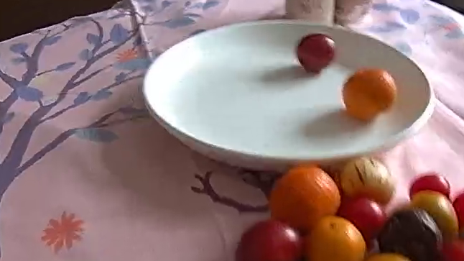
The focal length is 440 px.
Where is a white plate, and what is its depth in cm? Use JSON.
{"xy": [233, 90], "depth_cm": 42.1}
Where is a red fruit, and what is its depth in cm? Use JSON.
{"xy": [268, 252], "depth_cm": 23.4}
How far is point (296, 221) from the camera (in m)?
0.258
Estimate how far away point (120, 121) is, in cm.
38.5
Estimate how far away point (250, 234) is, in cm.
24.2
